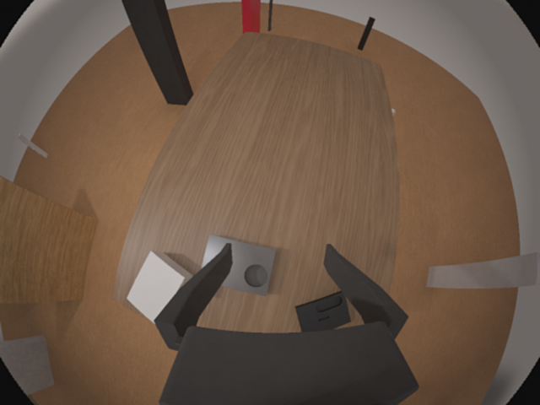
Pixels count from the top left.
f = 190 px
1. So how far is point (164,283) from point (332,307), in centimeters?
34.7
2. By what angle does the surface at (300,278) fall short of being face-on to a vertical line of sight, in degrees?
0
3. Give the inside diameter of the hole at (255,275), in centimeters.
4.6
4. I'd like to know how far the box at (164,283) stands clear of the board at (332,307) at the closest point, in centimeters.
22.3
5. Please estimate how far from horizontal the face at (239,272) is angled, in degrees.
1
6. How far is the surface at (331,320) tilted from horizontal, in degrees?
2
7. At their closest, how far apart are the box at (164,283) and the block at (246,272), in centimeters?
1.9
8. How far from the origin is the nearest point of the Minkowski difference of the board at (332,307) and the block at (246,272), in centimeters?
6.7
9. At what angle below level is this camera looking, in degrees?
73
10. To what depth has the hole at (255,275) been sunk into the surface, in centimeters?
2.1
